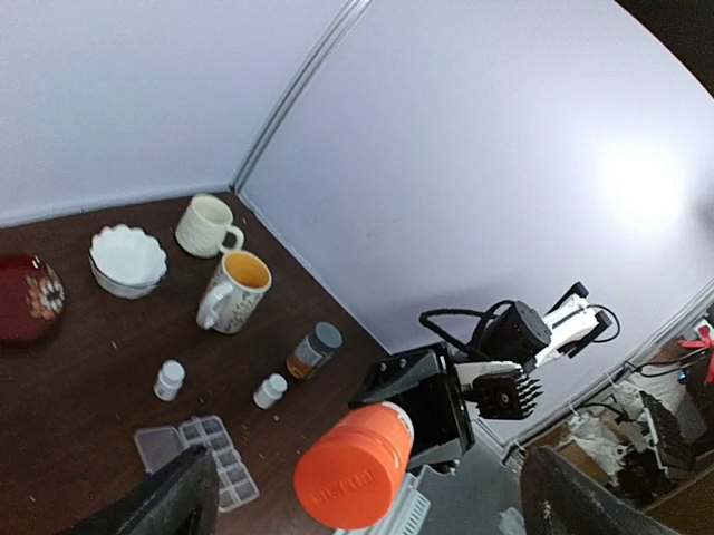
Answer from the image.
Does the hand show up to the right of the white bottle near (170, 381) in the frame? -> yes
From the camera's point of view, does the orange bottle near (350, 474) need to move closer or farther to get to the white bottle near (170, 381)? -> farther
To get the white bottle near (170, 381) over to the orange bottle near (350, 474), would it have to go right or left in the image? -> right
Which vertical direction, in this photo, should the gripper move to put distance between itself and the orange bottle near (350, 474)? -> up
